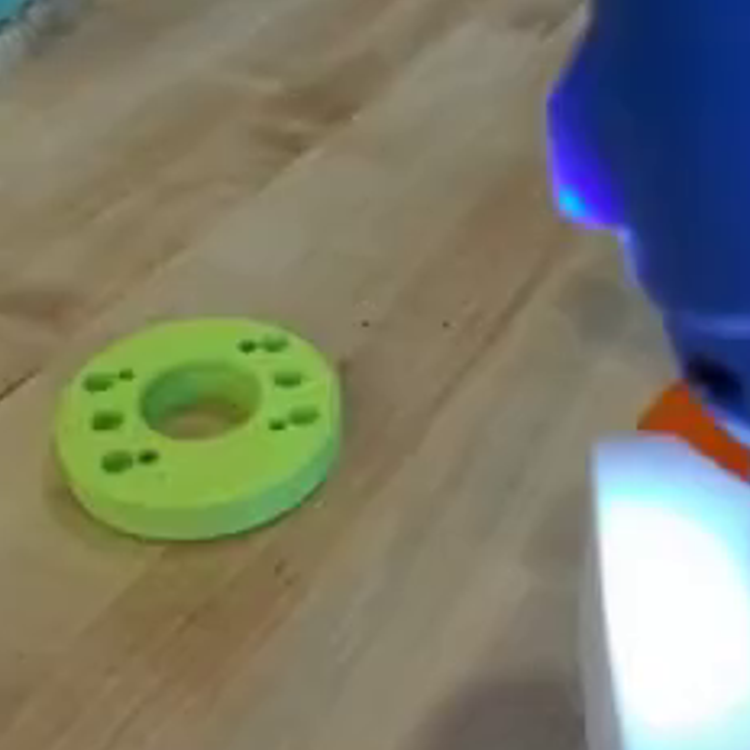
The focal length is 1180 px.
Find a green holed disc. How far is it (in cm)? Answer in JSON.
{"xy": [205, 405], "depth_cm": 40.6}
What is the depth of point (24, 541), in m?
0.36
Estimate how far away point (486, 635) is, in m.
0.34
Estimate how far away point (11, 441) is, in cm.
39.3
